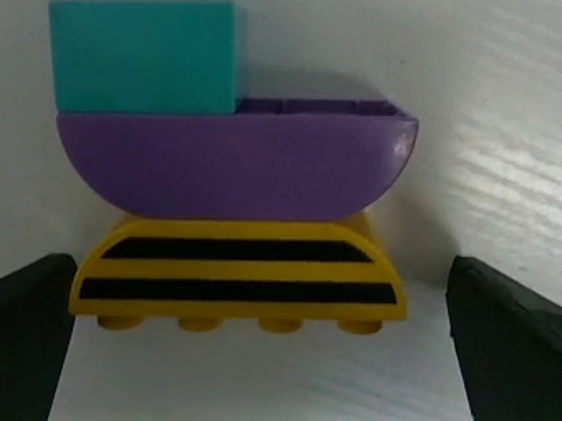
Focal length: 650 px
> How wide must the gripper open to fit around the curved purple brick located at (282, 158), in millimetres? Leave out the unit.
19
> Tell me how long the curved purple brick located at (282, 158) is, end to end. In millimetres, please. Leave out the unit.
58
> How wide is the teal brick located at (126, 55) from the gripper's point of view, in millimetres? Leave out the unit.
18
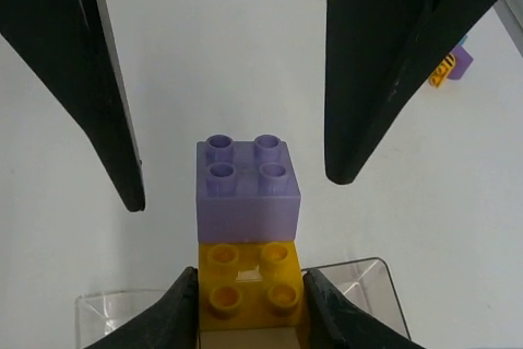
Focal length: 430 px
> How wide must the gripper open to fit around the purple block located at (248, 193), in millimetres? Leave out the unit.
31
